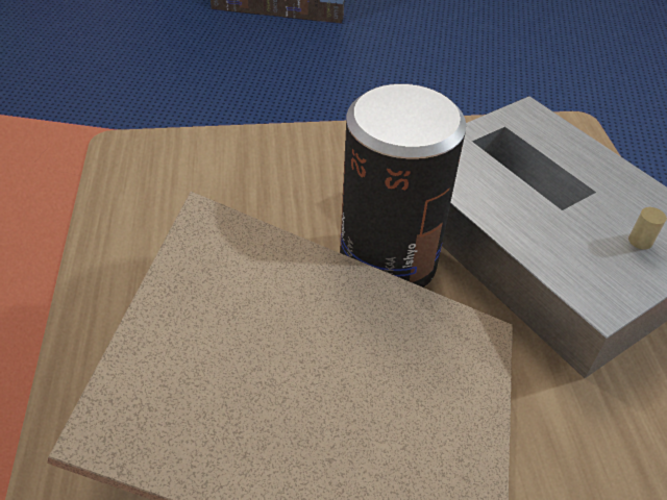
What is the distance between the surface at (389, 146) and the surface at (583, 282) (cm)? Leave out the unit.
14.6
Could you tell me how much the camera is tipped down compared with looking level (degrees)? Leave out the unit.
47
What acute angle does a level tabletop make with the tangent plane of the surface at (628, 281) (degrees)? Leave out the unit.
0
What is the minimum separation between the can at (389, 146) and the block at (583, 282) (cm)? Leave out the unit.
0.9
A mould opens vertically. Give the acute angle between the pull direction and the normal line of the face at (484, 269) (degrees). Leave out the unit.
90
